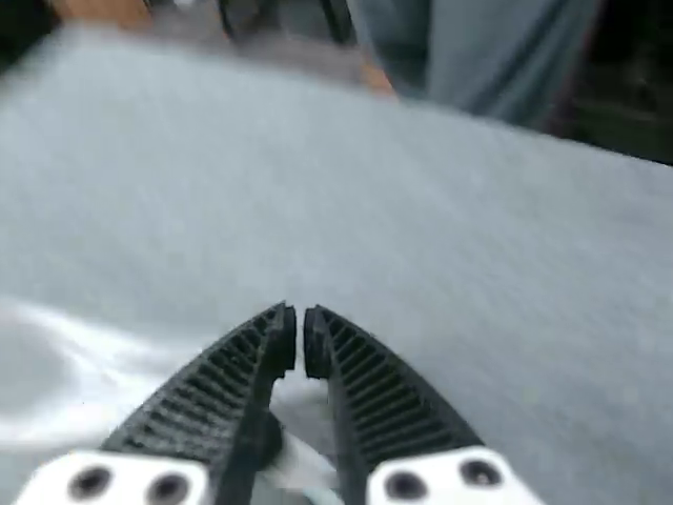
Prompt: Could you check which is nearer to the camera, pixel x=178, y=366 or pixel x=492, y=175?
Response: Pixel x=178, y=366

Prompt: Between pixel x=492, y=175 and pixel x=536, y=144, how far is it?
Response: Approx. 0.051 meters

Prompt: What's the straight distance from pixel x=294, y=149 over to pixel x=321, y=291?
Response: Approx. 0.149 meters

